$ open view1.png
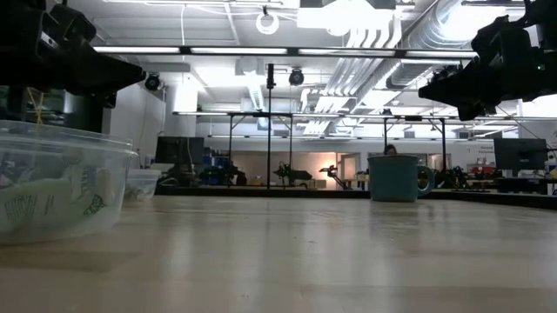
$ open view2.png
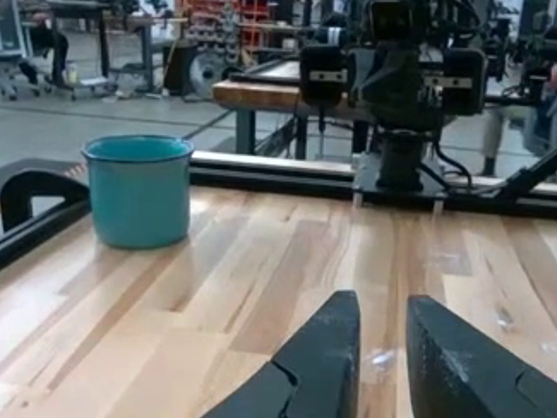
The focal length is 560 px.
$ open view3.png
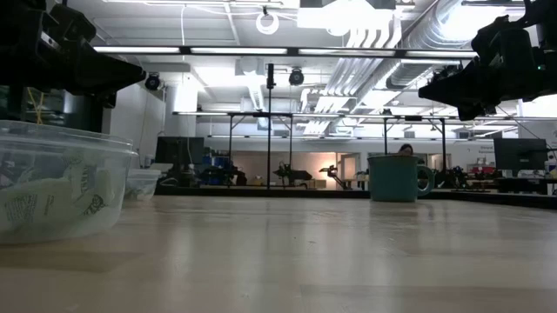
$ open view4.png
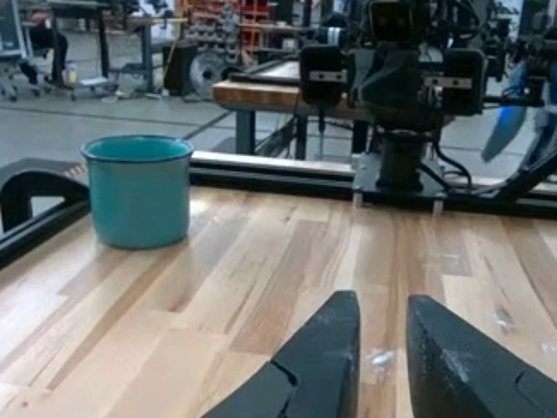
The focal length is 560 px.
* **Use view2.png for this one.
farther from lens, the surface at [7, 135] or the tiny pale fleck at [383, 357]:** The surface at [7, 135]
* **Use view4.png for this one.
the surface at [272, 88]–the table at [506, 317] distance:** 142.1 centimeters
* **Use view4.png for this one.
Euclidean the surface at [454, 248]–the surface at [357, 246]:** 11.1 centimeters
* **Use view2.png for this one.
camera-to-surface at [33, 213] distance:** 68.3 centimeters
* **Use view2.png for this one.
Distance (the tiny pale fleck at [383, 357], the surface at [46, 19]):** 579.9 centimeters
